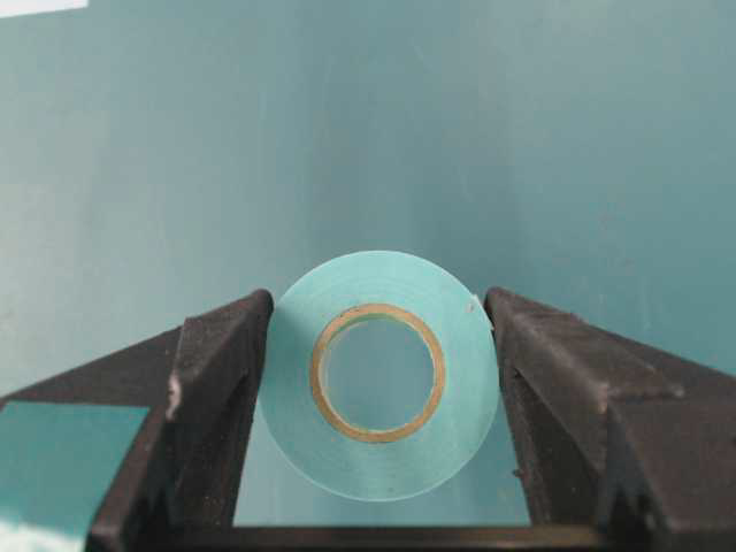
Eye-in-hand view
- the surface at (211, 183) z-depth: 23.7 centimeters
- range to the surface at (636, 383): 9.7 centimeters
- viewer distance to the surface at (368, 407): 22.0 centimeters
